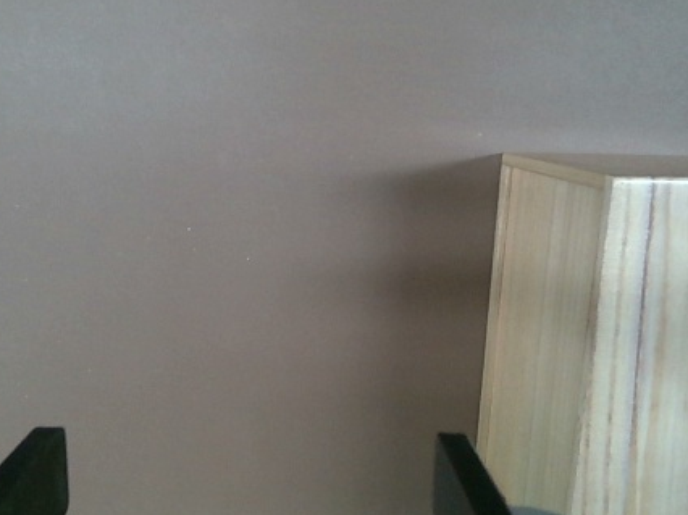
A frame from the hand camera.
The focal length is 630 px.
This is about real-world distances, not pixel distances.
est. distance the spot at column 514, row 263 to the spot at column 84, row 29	45.9 cm
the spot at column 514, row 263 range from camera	59.7 cm
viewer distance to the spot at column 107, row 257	61.2 cm
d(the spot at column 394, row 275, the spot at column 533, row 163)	17.5 cm
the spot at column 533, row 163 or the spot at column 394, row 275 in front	The spot at column 533, row 163
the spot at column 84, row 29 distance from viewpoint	56.1 cm
